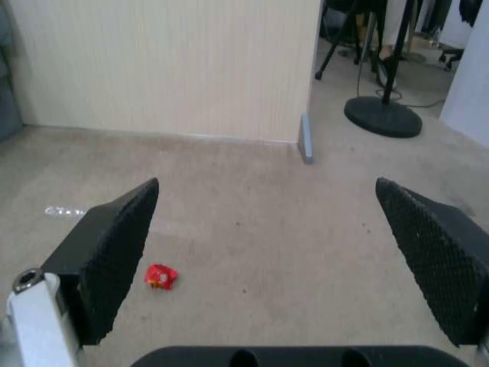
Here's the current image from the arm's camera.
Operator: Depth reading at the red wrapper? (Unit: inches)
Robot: 22.2 in
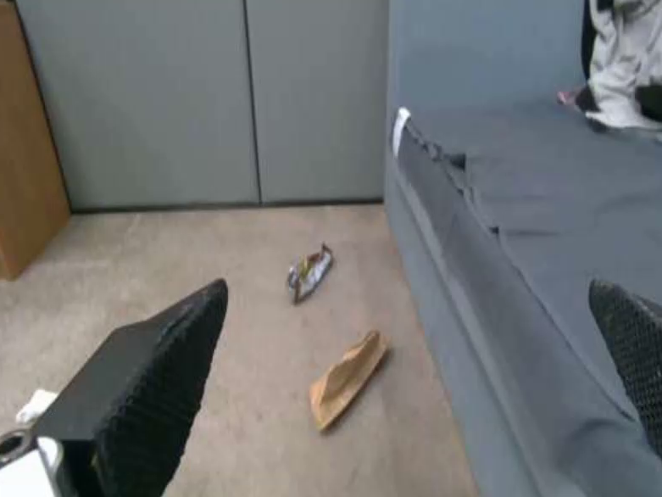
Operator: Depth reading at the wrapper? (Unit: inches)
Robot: 40.7 in
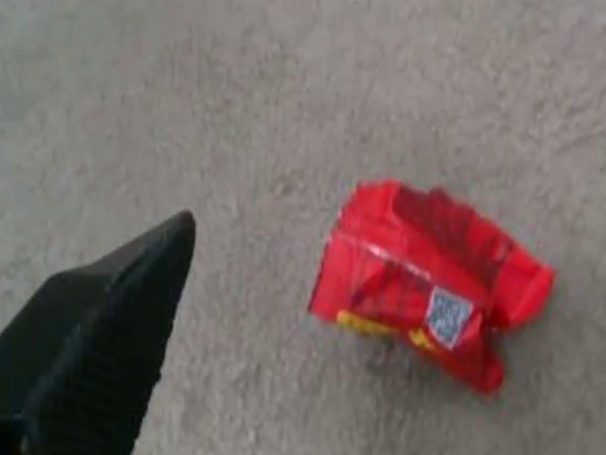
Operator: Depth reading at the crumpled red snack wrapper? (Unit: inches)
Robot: 6.7 in
